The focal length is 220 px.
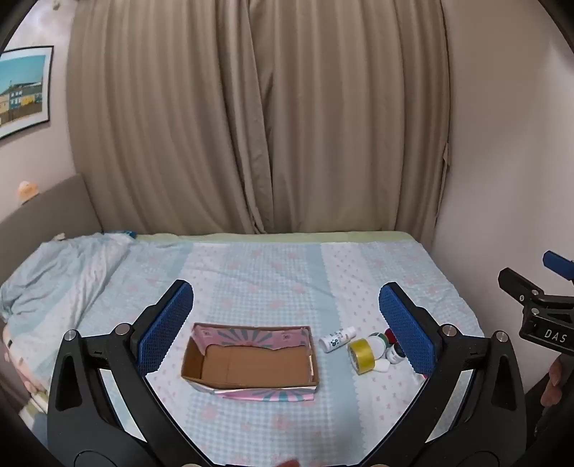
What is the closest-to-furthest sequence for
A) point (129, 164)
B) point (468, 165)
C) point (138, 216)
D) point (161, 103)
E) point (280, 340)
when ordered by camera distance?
point (280, 340) → point (468, 165) → point (161, 103) → point (129, 164) → point (138, 216)

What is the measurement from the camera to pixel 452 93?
2.217 ft

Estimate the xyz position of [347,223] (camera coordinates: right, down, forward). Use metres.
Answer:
(0.289, 0.006, 1.011)

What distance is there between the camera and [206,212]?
101.0 centimetres

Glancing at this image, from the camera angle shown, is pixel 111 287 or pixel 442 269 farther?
pixel 442 269

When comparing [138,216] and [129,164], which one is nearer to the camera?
[129,164]

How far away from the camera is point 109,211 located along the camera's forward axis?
1.027 metres

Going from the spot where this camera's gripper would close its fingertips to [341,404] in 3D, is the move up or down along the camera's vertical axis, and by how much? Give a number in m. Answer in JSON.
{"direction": "down", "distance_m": 0.415}

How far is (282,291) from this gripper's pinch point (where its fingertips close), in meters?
0.704

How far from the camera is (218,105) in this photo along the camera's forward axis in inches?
31.00

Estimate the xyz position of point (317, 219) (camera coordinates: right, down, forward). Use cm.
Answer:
(14.5, -1.2, 101.9)

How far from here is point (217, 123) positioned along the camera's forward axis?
82.5cm

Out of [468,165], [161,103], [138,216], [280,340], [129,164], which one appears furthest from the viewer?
[138,216]

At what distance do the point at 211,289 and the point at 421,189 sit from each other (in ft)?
3.546

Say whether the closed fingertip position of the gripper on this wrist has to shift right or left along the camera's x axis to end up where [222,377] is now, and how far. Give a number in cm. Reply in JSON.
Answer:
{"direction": "left", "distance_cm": 16.8}

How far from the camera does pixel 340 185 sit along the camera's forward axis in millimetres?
939

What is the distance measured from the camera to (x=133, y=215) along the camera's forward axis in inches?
40.80

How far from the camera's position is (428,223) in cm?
99.2

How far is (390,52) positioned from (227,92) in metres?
0.710

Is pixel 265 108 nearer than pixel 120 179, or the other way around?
pixel 265 108

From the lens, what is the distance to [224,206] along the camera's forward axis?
1.015 metres

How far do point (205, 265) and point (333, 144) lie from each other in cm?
77.0

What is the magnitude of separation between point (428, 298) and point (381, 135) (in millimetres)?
689

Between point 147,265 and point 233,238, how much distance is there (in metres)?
0.477

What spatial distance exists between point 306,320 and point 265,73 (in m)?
0.944

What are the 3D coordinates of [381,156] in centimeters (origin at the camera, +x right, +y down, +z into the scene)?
(41.7, -28.6, 86.5)

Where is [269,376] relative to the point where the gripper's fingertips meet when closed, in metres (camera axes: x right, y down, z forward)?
(-0.042, 0.367, 0.341)
